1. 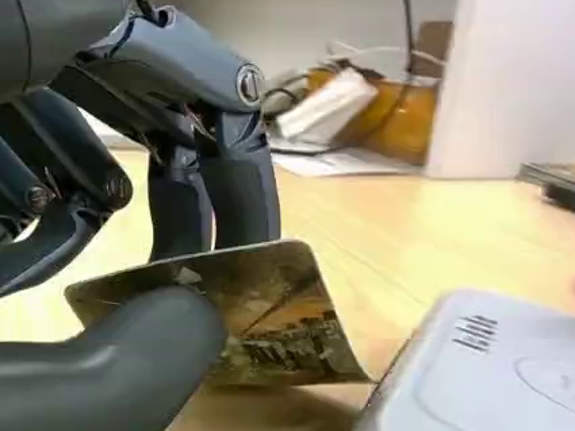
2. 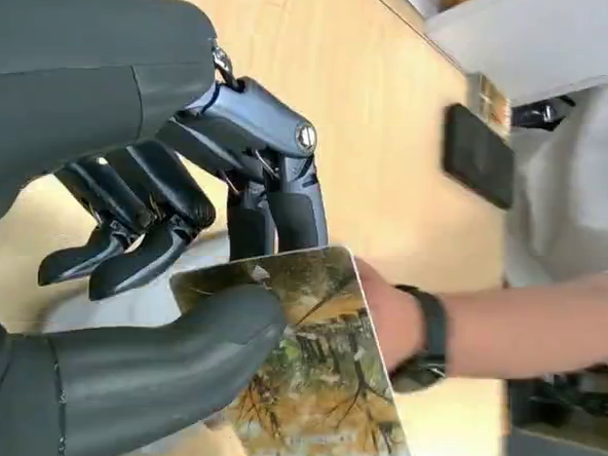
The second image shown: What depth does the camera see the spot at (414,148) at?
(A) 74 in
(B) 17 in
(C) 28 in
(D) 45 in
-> B
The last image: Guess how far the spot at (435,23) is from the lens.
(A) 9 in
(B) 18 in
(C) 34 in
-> B
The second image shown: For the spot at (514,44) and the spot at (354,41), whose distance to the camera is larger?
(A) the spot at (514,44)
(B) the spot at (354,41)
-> A
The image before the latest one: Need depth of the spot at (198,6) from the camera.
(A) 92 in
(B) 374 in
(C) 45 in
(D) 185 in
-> C
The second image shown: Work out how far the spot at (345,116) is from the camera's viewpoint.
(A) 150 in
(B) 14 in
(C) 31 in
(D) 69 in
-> B
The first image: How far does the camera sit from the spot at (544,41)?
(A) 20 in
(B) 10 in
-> A
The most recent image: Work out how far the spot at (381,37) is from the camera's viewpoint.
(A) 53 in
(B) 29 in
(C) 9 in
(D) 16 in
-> D
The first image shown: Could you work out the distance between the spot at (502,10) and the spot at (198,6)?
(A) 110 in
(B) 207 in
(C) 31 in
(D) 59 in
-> C
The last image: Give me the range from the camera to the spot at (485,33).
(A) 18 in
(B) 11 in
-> A
